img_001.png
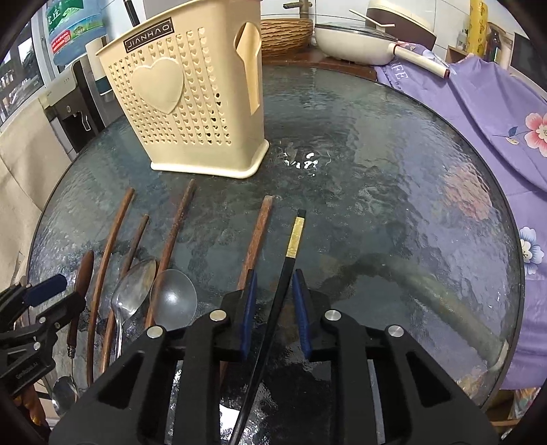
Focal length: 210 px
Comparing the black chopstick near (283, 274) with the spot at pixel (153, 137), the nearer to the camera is the black chopstick near (283, 274).
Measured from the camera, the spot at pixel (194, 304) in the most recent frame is 12.5 centimetres away.
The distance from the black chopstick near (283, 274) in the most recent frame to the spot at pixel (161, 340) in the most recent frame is 8.8 centimetres.
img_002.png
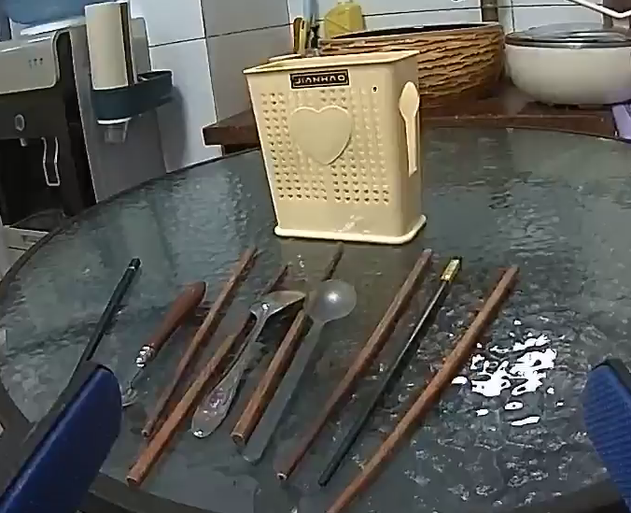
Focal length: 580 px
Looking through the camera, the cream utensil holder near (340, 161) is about 47.9 centimetres away.
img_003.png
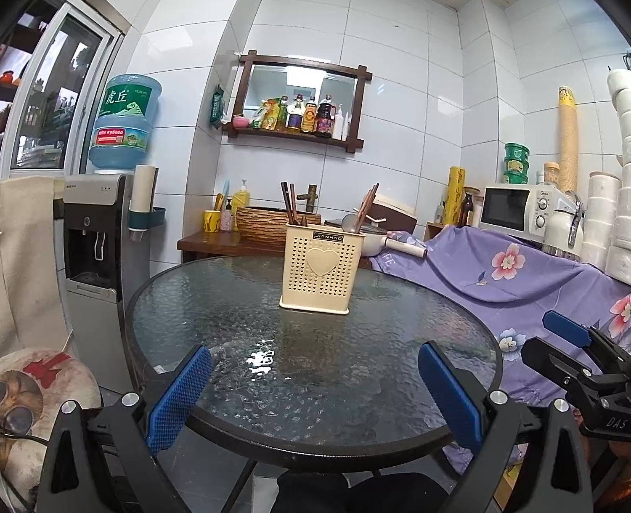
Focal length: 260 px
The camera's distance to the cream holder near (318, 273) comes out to 46.7 centimetres.
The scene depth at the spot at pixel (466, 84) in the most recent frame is 129.2 centimetres.
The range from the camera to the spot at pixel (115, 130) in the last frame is 64.9 centimetres.
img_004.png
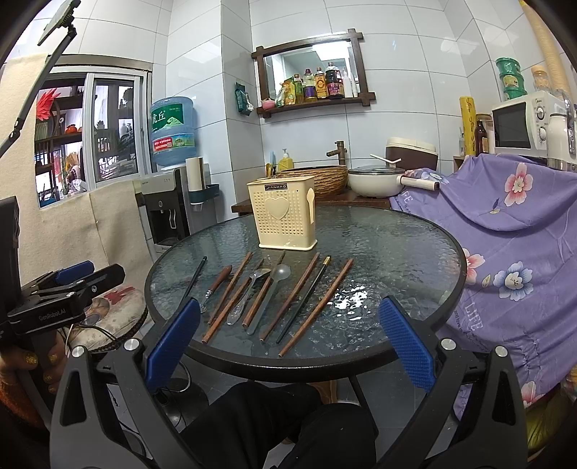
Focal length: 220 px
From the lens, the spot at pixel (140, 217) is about 109.7 centimetres away.
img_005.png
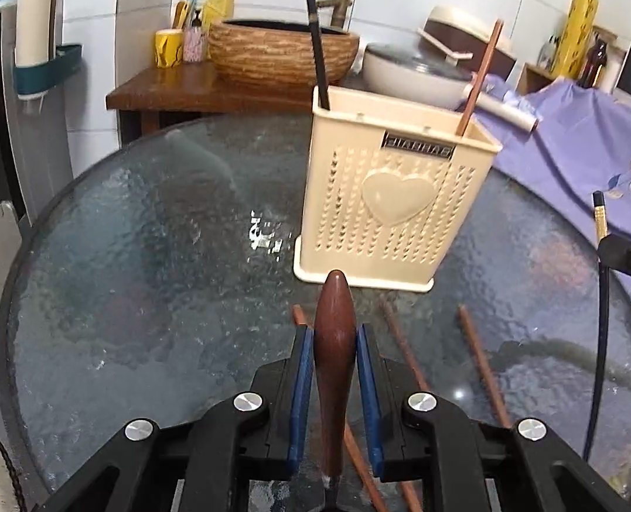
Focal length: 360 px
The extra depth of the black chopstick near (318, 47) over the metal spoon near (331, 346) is 13.2 centimetres.
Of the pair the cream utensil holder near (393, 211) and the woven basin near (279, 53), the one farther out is the woven basin.
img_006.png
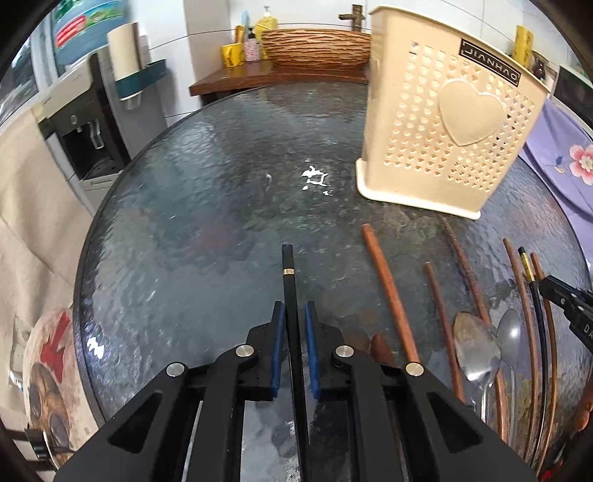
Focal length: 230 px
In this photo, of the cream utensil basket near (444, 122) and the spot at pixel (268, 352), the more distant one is the cream utensil basket near (444, 122).
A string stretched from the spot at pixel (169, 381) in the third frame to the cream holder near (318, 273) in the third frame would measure 39.5 centimetres.
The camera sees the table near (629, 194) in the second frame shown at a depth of 52.1 centimetres.
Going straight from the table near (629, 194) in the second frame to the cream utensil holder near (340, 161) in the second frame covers 30.3 centimetres.
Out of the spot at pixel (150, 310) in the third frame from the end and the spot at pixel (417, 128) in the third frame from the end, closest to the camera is the spot at pixel (150, 310) in the third frame from the end.
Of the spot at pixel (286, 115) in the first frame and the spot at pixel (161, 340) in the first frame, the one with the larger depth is the spot at pixel (286, 115) in the first frame.
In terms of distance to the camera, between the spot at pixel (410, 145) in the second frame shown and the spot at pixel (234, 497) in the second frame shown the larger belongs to the spot at pixel (410, 145) in the second frame shown.
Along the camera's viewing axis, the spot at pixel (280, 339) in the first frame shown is 11.1 centimetres out.
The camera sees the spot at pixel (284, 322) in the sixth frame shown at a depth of 10.4 centimetres.
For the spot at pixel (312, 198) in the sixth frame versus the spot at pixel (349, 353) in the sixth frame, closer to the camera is the spot at pixel (349, 353) in the sixth frame.
